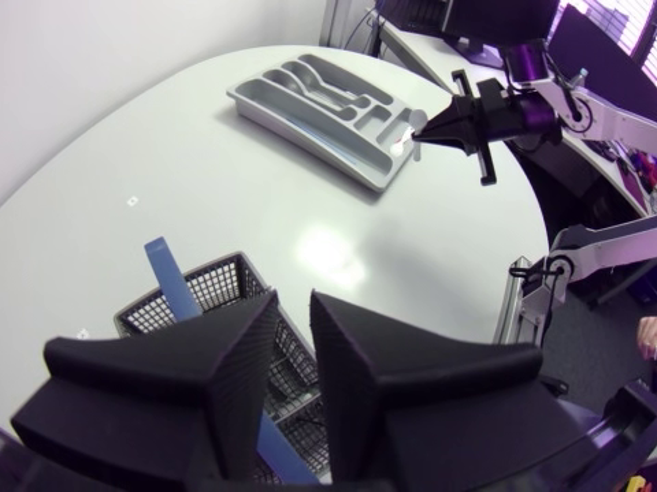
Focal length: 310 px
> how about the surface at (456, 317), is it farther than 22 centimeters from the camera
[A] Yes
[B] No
A
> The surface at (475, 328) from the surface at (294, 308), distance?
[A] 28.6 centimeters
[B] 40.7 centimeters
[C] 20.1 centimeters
A
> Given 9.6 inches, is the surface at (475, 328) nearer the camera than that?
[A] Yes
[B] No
B
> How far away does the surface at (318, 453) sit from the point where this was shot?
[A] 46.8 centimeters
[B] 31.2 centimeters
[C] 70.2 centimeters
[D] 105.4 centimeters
B
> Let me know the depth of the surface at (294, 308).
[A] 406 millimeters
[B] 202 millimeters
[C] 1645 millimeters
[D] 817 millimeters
A
